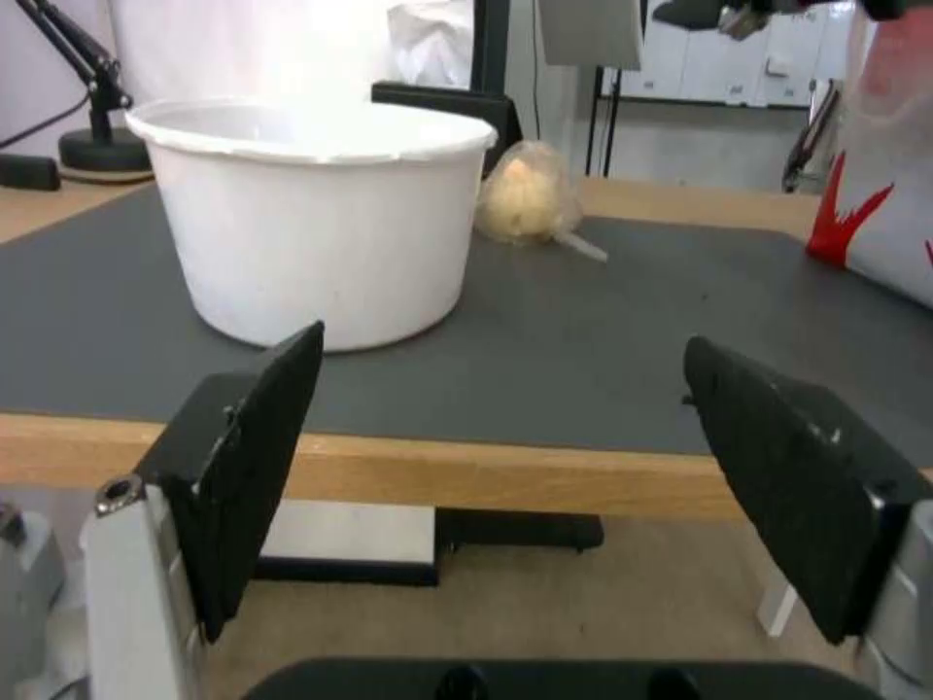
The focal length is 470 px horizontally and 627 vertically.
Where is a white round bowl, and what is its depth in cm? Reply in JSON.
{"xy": [311, 213], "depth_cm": 25.1}
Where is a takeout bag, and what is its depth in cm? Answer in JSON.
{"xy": [885, 195], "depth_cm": 41.1}
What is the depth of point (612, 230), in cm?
55.3
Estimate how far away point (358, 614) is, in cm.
107.6
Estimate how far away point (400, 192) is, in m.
0.263
